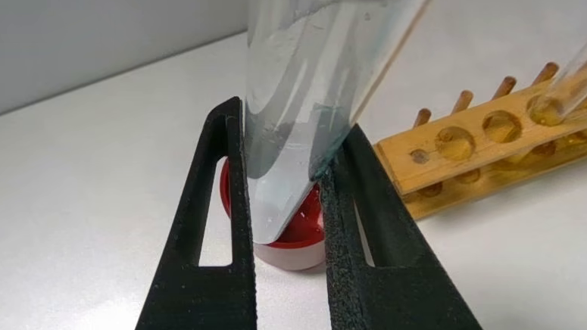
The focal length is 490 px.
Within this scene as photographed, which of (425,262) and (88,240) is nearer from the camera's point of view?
(425,262)

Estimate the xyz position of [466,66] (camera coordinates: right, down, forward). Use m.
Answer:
(0.144, -0.083, 0.425)

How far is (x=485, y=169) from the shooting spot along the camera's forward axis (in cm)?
37.6

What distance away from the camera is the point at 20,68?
39.1 cm

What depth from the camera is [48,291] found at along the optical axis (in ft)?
1.198

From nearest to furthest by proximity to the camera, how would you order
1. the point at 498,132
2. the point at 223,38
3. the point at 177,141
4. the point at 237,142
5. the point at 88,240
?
the point at 237,142, the point at 498,132, the point at 88,240, the point at 177,141, the point at 223,38

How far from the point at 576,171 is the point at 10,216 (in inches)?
17.60

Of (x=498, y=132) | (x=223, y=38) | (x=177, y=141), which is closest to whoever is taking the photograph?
(x=498, y=132)

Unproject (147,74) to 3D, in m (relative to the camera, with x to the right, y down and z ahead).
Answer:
(-0.137, -0.085, 0.441)

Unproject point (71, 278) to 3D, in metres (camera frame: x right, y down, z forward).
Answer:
(-0.173, 0.089, 0.369)

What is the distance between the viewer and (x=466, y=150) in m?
0.305

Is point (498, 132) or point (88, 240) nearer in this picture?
point (498, 132)

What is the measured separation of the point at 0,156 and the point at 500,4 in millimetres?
470

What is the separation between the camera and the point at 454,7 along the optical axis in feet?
1.476

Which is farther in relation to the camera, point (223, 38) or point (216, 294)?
point (223, 38)

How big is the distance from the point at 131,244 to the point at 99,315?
5.7 cm

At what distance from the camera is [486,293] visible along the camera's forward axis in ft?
1.160

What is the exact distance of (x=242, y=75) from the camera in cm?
43.4

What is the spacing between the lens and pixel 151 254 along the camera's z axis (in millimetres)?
374

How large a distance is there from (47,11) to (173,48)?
0.119 m

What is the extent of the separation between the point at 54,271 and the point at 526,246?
0.351m

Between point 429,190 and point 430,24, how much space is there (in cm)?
16.2

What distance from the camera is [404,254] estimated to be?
0.086 m
